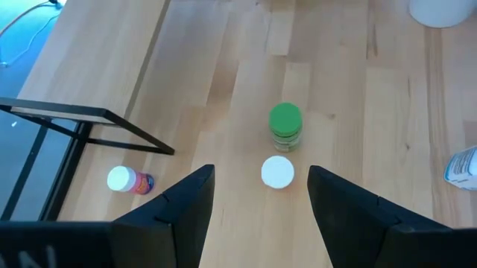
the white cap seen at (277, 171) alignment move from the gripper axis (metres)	right by 0.042 / down by 0.110
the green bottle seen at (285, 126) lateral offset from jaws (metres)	right by 0.049
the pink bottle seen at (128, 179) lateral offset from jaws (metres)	left by 0.181
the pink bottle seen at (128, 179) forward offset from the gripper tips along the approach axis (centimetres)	22.3
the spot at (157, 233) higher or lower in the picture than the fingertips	lower
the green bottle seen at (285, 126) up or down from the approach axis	down
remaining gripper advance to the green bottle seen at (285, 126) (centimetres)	21.7
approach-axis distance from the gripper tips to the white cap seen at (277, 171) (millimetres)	210
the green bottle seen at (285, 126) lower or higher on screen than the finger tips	higher
